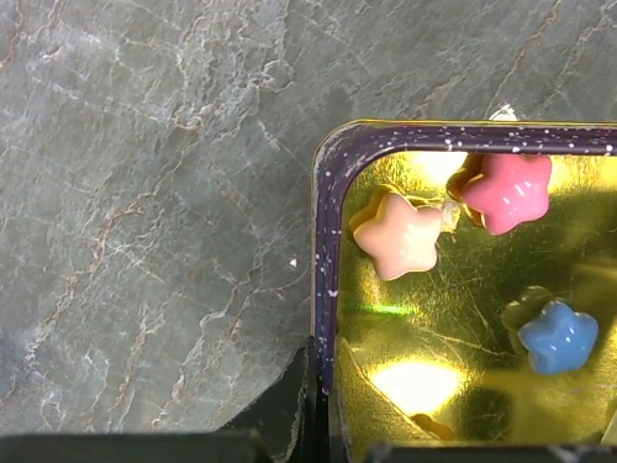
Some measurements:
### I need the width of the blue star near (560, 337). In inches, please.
1.0 inches

